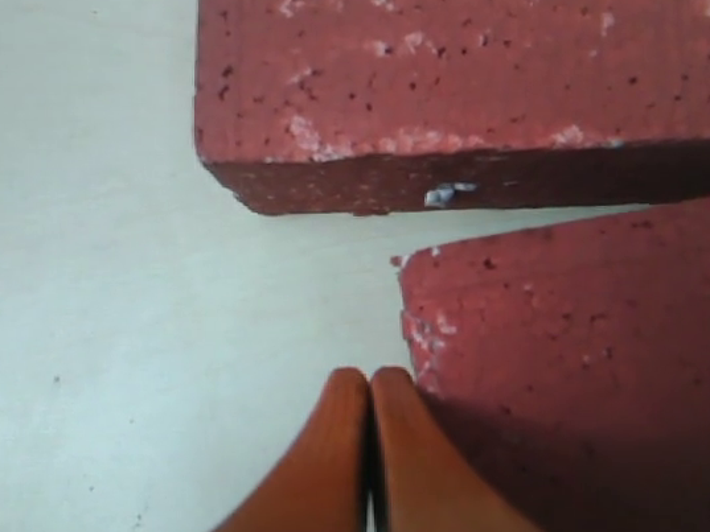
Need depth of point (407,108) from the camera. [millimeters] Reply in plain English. In camera coordinates, point (407,108) has a depth of 126 millimeters.
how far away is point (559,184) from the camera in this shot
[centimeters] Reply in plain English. In this image, the depth of point (559,184) is roughly 14.8 centimeters.
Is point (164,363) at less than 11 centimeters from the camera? No
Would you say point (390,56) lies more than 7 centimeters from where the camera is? Yes
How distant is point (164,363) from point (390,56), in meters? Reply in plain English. The real-world distance between point (390,56) and point (164,363) is approximately 0.091 meters.
